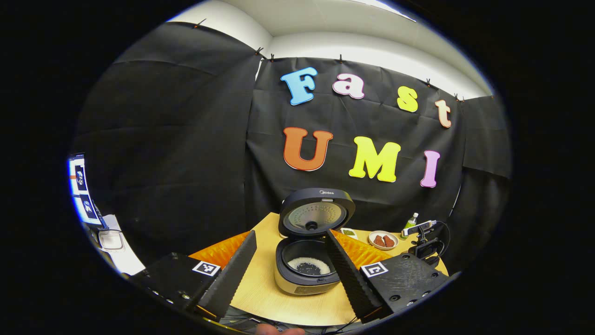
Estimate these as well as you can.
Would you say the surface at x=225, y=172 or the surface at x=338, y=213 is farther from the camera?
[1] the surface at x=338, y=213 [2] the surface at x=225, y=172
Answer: [2]
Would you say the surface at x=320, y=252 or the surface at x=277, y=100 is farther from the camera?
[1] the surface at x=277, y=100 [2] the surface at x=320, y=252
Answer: [1]
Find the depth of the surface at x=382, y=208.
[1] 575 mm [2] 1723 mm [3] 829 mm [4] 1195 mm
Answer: [3]
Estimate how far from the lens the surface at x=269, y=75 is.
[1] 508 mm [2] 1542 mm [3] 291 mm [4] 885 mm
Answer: [4]
